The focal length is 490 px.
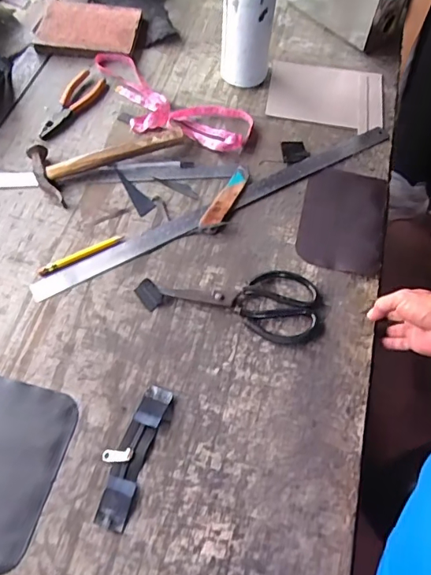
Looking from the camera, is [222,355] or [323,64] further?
[323,64]

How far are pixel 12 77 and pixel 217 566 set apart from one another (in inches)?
33.69

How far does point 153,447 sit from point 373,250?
1.355 ft

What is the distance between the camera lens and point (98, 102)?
0.864 meters

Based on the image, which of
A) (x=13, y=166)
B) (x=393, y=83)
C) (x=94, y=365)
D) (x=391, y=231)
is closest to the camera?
(x=94, y=365)

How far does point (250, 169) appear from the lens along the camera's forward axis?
792 mm

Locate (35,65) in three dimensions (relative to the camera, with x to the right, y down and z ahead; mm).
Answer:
(-342, -423, 908)

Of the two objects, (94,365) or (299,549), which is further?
(94,365)

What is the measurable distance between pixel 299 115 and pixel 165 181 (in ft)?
0.910

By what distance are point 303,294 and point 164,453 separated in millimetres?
277

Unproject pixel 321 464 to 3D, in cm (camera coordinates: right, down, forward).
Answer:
(12.4, 20.4, 58.3)

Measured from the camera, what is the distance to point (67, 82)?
0.892 meters

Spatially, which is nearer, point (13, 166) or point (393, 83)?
point (13, 166)

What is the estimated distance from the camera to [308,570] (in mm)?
533

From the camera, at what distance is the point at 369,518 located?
2.777 ft

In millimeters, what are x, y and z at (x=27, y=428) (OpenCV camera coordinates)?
(-218, 162, 587)

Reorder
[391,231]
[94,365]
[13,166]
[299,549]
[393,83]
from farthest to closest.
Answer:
1. [391,231]
2. [393,83]
3. [13,166]
4. [94,365]
5. [299,549]

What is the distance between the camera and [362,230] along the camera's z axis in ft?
2.407

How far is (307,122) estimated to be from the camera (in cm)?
85.0

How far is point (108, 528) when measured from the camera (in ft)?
1.782

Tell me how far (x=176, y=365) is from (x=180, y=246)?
0.601 feet

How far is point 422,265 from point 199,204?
145.6 centimetres

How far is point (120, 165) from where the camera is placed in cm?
78.8
